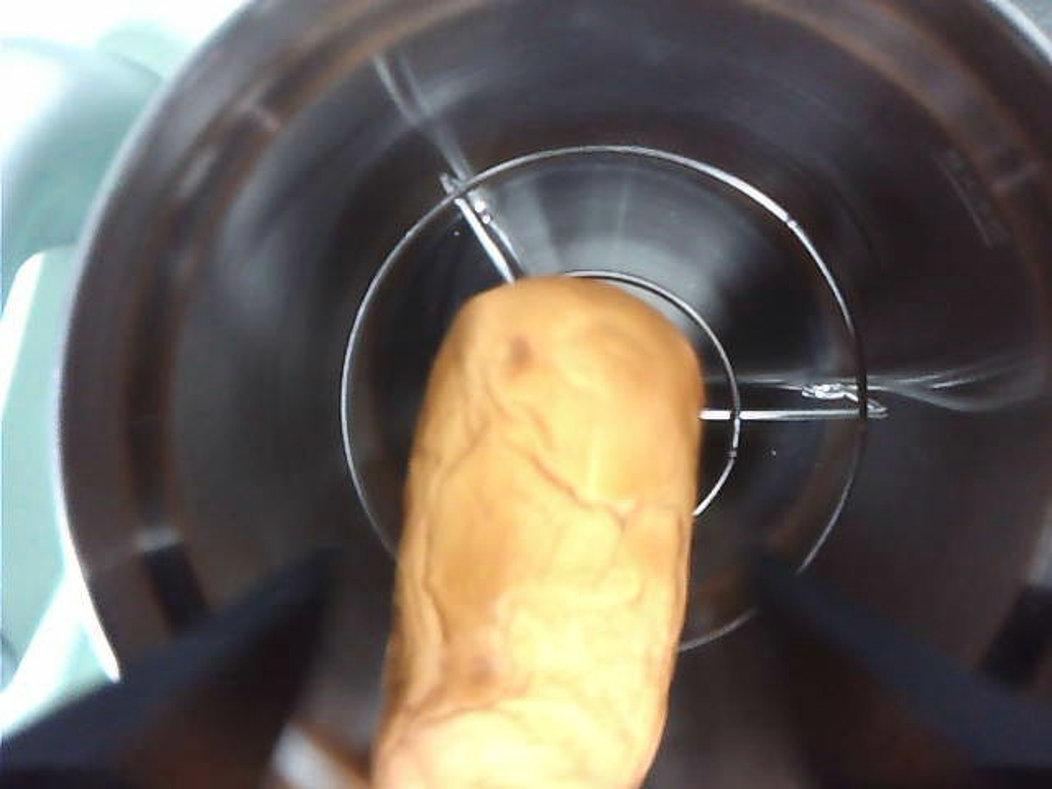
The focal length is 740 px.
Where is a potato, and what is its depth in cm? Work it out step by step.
Position in the image: (551, 544)
Edges: (404, 525), (687, 559)
Size in pixels = √((687 − 404)² + (559 − 525)²) = 285 px
Actual size ≈ 4.4 cm
Depth = focal length × actual size / size in pixels = 740 × 4.4 / 285 = 11.4 cm
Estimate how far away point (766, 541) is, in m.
0.15
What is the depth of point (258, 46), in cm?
9.1
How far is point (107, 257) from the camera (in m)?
0.10
